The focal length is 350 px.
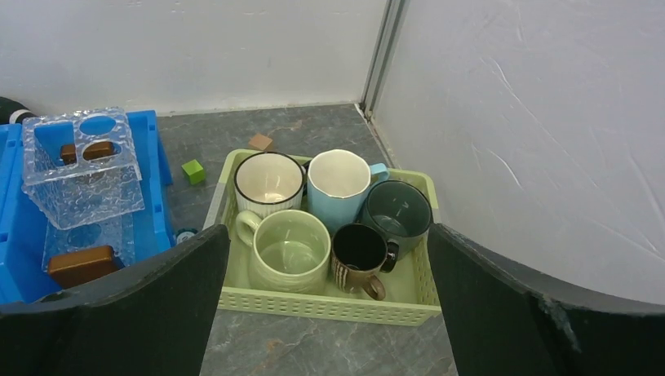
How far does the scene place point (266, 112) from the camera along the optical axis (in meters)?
0.68

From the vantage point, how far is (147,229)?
1.521 feet

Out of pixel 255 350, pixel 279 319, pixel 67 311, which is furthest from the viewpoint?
pixel 279 319

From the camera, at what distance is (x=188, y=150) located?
0.59 metres

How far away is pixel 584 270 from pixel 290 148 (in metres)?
0.46

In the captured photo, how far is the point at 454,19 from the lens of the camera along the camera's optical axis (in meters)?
0.49

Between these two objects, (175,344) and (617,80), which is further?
(617,80)

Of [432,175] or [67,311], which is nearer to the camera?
[67,311]

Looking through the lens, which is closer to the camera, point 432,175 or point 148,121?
point 148,121

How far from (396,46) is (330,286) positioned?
44.5 cm

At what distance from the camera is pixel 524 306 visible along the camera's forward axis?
0.08m

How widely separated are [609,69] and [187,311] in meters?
0.38

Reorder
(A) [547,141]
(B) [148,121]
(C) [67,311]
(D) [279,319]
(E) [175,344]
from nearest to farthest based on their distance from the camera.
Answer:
(C) [67,311] → (E) [175,344] → (A) [547,141] → (D) [279,319] → (B) [148,121]

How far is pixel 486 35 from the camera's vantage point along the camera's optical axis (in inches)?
17.20

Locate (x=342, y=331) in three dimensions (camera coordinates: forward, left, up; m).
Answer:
(0.440, -0.012, -0.180)

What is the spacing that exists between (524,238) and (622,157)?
14.4cm

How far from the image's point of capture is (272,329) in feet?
1.41

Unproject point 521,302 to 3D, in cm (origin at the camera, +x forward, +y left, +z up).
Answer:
(7.7, -4.1, -2.5)

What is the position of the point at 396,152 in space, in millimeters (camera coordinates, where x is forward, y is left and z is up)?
(691, -124, 69)

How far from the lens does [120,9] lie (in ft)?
1.70

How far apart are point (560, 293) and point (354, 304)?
32.5cm

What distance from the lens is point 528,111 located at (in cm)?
39.3

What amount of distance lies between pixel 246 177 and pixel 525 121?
1.110ft
